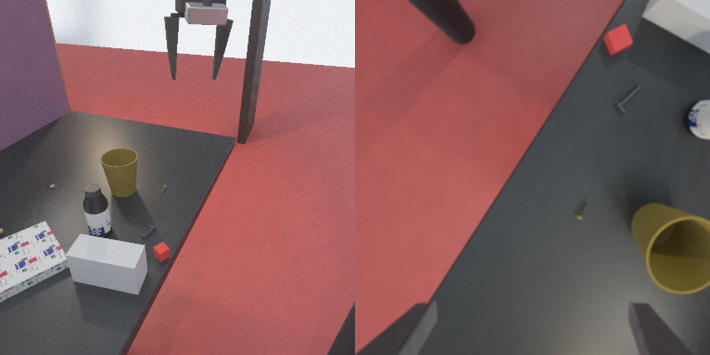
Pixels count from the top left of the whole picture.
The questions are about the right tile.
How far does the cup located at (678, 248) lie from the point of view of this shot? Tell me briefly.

Looks like 37.8 centimetres.

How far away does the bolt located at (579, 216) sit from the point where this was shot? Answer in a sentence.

Its depth is about 39.7 centimetres.

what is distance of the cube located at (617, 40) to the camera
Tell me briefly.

About 33.9 centimetres from the camera.

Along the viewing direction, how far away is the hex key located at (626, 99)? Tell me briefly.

About 36.6 centimetres.

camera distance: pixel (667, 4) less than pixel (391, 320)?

Yep.

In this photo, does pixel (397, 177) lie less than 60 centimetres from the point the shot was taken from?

Nope.

